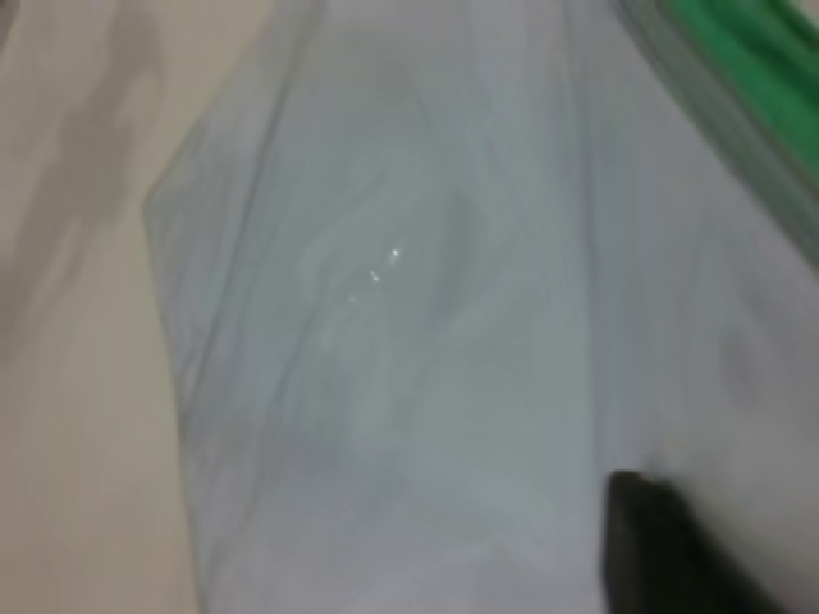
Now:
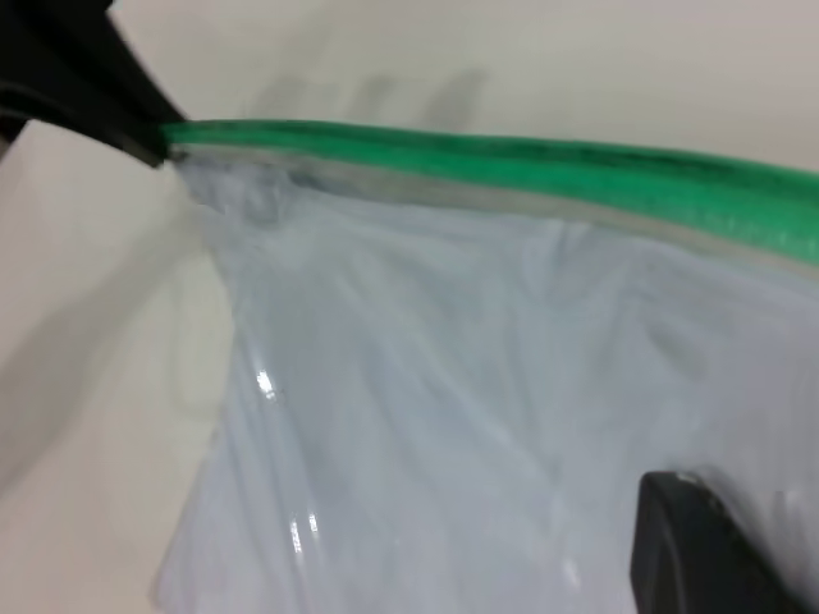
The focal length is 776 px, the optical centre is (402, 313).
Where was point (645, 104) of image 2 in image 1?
out of view
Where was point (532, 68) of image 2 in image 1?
out of view
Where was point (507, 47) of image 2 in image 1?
out of view
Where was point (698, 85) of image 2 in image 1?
out of view
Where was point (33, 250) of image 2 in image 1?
out of view
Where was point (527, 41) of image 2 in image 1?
out of view
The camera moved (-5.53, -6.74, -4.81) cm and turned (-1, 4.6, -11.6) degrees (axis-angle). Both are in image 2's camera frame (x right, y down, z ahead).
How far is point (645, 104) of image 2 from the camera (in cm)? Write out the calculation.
In image 1: out of view, so can't triangulate
Estimated depth ≈ 28.6 cm
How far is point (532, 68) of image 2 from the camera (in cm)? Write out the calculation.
In image 1: out of view, so can't triangulate
Estimated depth ≈ 33.0 cm
